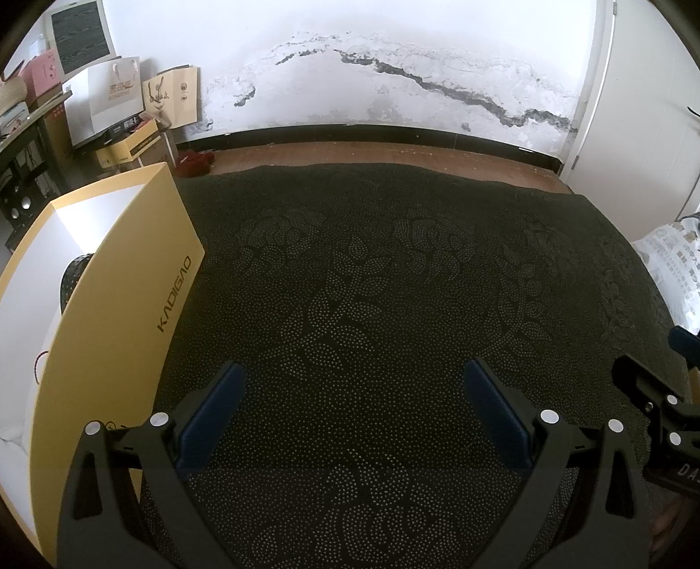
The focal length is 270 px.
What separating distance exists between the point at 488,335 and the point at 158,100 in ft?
5.39

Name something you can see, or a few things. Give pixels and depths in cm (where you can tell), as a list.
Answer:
- yellow box marked KADIGAO (110, 301)
- dark patterned cloth (373, 284): 23.1 cm
- thin red cord (35, 366)

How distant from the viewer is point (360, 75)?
106.9 cm

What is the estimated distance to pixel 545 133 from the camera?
3.894 ft

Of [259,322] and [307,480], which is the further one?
[259,322]

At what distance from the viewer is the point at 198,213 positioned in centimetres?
29.2

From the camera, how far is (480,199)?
316 mm

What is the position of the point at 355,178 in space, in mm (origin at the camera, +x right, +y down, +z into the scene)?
(7, -135, 330)

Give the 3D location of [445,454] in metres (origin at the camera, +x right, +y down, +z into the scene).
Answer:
(0.063, 0.113, 0.148)

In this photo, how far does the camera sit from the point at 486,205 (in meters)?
0.31

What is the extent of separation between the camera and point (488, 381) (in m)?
0.09

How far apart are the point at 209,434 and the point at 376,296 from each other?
0.559 ft

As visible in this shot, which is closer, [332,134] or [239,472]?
[239,472]

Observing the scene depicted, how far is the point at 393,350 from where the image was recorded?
19.5 centimetres

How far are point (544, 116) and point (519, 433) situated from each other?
185.1cm

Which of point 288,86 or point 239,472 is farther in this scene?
point 288,86

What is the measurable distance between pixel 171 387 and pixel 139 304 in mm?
69

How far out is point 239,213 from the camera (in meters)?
0.29
